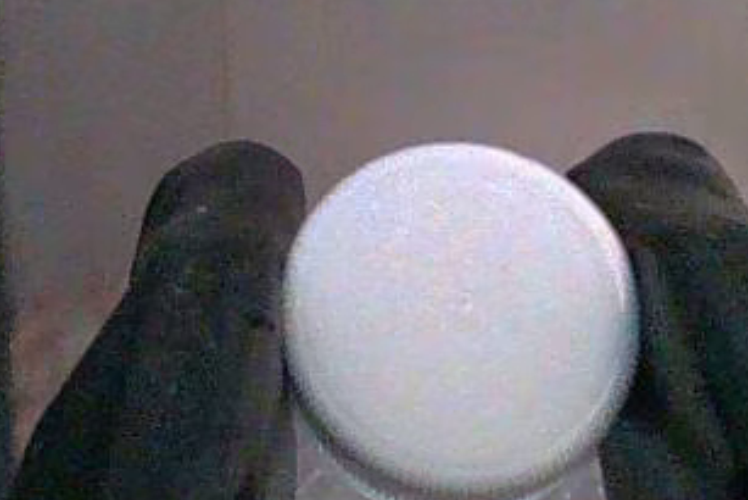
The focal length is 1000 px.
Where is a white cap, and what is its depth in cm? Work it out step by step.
Location: (461, 296)
Edge pixels: (286, 323), (637, 323)
Apparent size = 637 - 286 = 351 px
True size ≈ 2.7 cm
Distance = focal length · true size / apparent size = 1000 · 2.7 / 351 = 7.7 cm
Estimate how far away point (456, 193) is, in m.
0.08
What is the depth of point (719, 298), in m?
0.07
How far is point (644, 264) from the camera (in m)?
0.08
